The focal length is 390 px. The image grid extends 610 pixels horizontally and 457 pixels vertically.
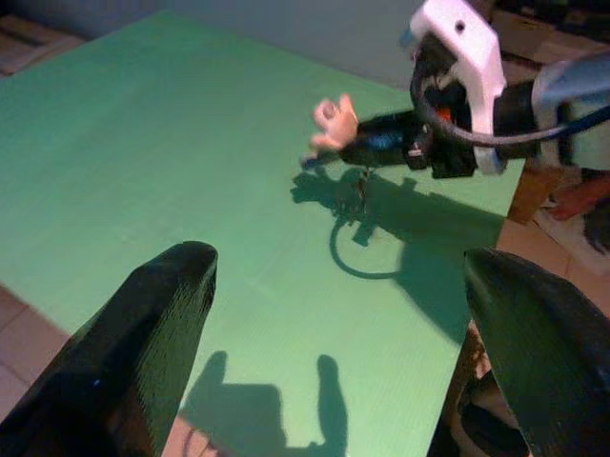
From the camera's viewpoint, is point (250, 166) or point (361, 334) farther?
point (250, 166)

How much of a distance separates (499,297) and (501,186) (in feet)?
1.198

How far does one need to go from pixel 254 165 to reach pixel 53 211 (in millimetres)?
192

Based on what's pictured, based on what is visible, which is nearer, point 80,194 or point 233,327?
point 233,327

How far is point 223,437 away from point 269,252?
147mm

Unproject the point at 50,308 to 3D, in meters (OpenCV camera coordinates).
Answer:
(-0.196, 0.059, 0.299)

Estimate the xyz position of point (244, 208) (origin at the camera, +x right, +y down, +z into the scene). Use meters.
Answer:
(-0.059, -0.023, 0.370)

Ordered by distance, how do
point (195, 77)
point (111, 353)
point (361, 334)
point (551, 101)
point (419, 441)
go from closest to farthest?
point (111, 353) < point (551, 101) < point (419, 441) < point (361, 334) < point (195, 77)

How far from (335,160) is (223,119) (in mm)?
192

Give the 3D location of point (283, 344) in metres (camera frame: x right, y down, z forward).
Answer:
(-0.017, 0.084, 0.291)

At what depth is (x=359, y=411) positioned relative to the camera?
0.869 feet

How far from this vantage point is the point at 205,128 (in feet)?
1.453

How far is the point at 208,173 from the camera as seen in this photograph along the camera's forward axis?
0.396 m

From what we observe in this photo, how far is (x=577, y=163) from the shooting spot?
0.222 m

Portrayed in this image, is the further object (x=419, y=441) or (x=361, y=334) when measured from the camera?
(x=361, y=334)

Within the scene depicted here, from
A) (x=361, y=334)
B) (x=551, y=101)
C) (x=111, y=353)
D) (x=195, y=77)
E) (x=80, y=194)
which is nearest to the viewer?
(x=111, y=353)

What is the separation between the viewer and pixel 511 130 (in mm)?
228

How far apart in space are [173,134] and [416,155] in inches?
11.46

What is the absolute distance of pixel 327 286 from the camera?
0.324 m

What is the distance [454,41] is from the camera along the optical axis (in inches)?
8.25

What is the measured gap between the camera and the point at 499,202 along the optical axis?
392mm

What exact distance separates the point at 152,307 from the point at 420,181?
1.221ft

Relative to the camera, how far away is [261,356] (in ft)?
0.935
